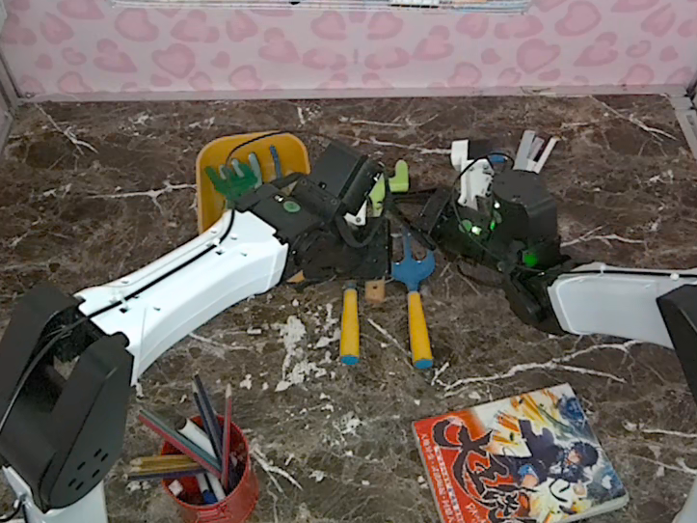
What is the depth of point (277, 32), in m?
1.185
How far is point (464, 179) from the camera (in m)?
0.866
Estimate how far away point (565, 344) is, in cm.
94.2
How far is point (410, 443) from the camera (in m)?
0.865
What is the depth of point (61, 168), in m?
1.141
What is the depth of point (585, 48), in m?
1.213
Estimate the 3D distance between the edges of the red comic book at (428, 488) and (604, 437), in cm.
22.0
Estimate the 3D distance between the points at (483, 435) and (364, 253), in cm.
27.6
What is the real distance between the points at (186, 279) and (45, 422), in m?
0.134
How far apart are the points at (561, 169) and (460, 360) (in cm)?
37.5
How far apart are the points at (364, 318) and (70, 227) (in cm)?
45.5
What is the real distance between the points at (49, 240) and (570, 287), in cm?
73.2
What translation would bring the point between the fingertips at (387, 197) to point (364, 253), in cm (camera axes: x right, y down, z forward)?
-3.7, 5.3, -13.9
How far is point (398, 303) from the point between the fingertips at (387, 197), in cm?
16.2
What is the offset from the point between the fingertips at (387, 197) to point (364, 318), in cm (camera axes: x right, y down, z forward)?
-2.5, 16.6, 4.6
